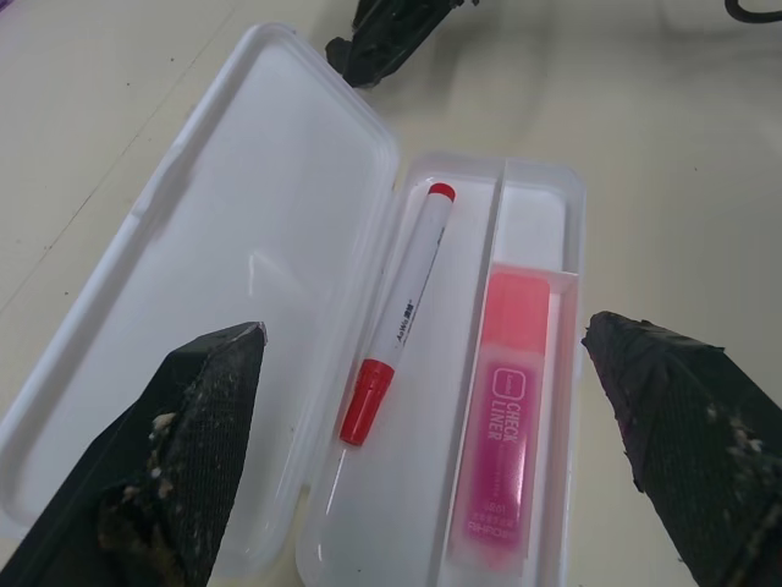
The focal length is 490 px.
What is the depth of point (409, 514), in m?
0.173
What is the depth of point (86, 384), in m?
0.133
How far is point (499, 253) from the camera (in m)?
0.223
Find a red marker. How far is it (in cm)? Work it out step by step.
Pixel: (392, 333)
Edges: (384, 309), (413, 319)
Apparent span = sqrt((413 - 384)^2 + (319 - 309)^2) = 31 px
Physical span: about 1.3 cm
Distance = focal length * physical span / apparent span = 490 * 1.3 / 31 = 20.5 cm
